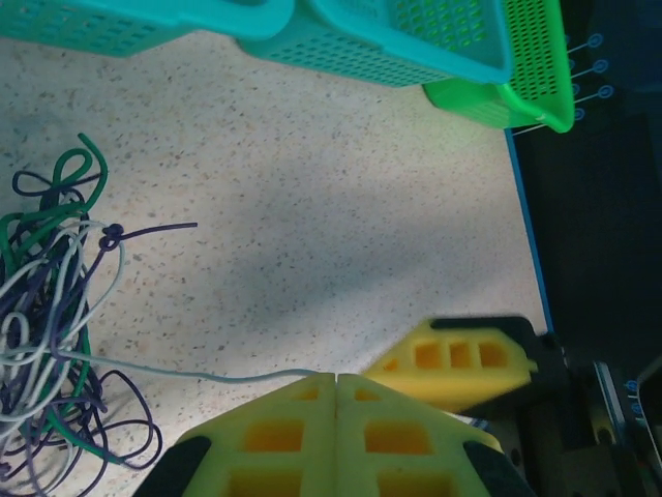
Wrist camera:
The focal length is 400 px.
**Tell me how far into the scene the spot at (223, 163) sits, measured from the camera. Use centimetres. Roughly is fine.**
about 27 cm

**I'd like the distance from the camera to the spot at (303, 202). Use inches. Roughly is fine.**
about 12 in

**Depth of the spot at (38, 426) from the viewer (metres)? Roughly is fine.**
about 0.18 m

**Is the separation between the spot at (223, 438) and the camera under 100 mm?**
yes

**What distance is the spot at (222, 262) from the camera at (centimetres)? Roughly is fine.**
about 26 cm

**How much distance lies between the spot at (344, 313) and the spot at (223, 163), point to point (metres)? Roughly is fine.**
about 0.15 m

